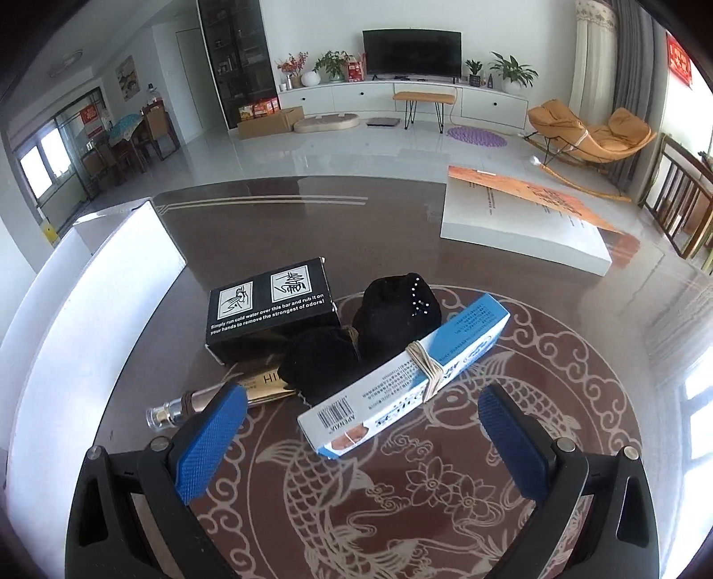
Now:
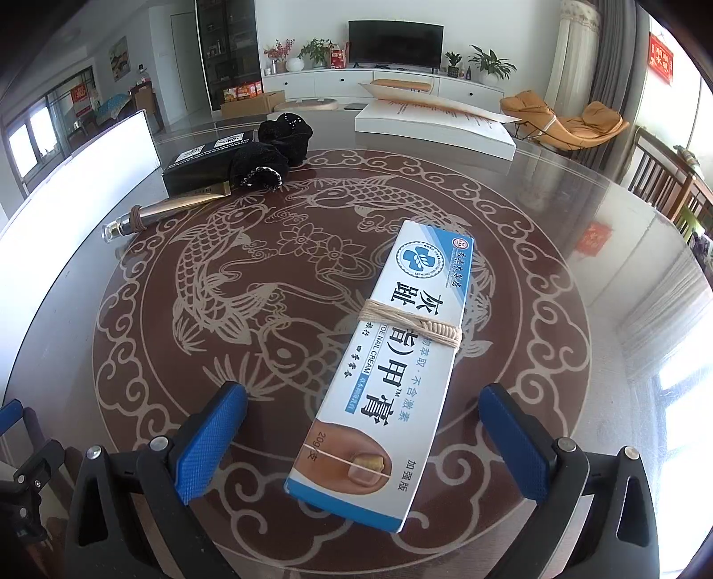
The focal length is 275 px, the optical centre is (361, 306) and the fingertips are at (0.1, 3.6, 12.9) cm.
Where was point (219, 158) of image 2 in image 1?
[282, 327]
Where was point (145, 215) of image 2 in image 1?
[201, 407]
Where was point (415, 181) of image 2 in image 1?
[532, 360]
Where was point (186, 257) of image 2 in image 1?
[294, 495]
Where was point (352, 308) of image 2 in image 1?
[485, 553]
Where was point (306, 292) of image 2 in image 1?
[446, 545]
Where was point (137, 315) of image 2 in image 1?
[257, 554]
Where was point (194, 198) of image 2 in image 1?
[265, 389]
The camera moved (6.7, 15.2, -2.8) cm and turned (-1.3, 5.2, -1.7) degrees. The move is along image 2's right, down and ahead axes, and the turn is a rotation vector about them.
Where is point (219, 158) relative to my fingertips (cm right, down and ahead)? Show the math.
In image 1: (282, 327)
Lens distortion: too large to triangulate
Estimated depth ≈ 20.8 cm
Right of the camera ≈ -13.4 cm
Down from the camera ≈ -14.1 cm
Offset = (right, down, depth) − fingertips = (-13.4, -14.1, 20.8) − (0.1, 3.6, 12.9) = (-13.5, -17.7, 7.9) cm
Between the fingers? no
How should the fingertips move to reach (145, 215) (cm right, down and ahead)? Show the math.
In image 1: (201, 407)
Lens distortion: too large to triangulate
Estimated depth ≈ 18.3 cm
Right of the camera ≈ -19.6 cm
Down from the camera ≈ -8.3 cm
Offset = (right, down, depth) − fingertips = (-19.6, -8.3, 18.3) − (0.1, 3.6, 12.9) = (-19.7, -11.9, 5.4) cm
Between the fingers? no
